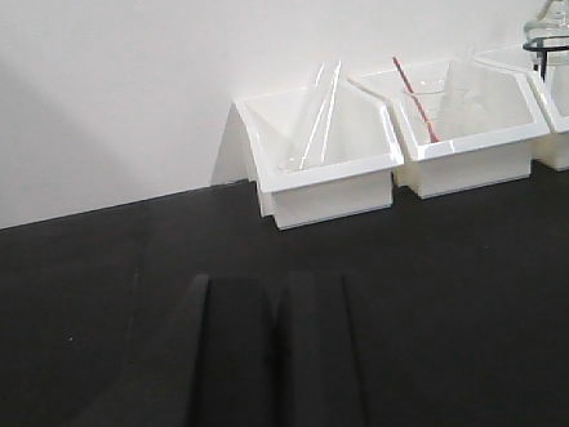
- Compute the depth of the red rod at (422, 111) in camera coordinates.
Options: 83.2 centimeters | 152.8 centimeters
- 83.2 centimeters
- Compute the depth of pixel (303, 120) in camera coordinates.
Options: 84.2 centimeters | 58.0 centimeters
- 84.2 centimeters
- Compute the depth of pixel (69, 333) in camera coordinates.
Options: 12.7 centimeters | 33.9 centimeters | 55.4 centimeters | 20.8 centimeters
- 55.4 centimeters
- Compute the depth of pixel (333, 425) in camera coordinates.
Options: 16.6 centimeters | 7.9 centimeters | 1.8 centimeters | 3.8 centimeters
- 7.9 centimeters
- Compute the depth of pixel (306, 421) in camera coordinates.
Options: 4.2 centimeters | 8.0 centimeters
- 8.0 centimeters
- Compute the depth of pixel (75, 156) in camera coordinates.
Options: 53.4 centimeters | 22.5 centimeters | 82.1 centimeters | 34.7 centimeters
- 82.1 centimeters
